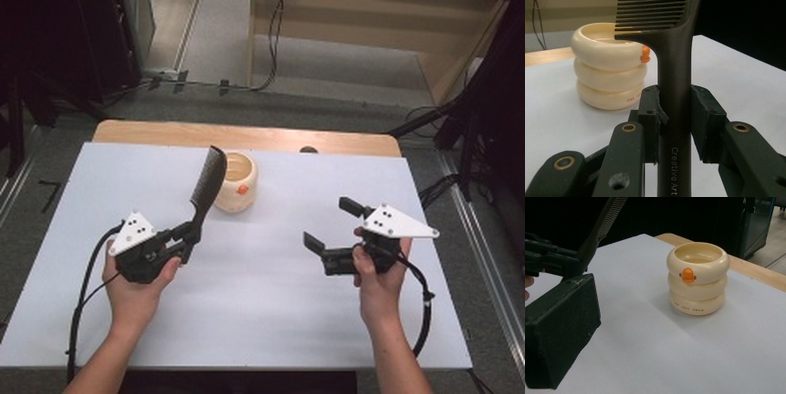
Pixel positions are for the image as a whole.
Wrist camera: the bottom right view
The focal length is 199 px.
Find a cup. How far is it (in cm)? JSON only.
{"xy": [697, 278], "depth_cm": 29.0}
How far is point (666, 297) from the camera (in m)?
0.39
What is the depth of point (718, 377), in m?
0.25
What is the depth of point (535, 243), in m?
0.25
